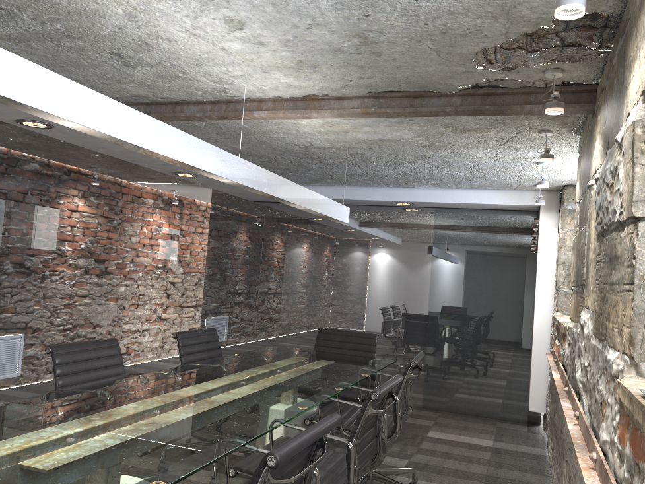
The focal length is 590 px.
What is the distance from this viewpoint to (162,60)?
8.57ft

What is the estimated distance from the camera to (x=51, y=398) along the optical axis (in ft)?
7.27

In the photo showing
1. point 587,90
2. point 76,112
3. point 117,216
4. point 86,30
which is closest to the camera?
point 76,112

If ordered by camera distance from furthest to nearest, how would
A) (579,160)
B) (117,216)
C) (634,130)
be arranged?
(117,216)
(579,160)
(634,130)

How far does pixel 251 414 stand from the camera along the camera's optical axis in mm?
2196

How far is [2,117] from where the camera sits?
336 centimetres

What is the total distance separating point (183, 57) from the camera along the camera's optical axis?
255cm

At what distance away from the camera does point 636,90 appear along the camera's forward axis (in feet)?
4.86

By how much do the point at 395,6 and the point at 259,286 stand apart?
192 inches

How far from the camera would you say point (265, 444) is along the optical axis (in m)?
3.24

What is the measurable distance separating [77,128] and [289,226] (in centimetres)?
476

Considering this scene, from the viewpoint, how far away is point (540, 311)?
17.0 feet

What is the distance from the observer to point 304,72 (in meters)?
2.64

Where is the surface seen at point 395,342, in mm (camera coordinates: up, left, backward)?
(-1026, -749, -5980)

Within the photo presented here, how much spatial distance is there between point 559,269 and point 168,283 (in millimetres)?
3783

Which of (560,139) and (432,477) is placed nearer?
(560,139)

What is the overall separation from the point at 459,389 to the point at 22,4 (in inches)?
193

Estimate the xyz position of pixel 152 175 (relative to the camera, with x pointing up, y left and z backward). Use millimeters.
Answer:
(646, 1667, -5736)

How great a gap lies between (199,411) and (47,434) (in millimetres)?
557

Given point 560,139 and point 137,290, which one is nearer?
point 560,139

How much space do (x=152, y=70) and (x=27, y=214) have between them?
2185 mm

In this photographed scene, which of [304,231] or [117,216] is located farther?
[304,231]

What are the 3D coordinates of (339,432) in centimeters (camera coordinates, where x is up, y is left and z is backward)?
(-137, -12, -421)
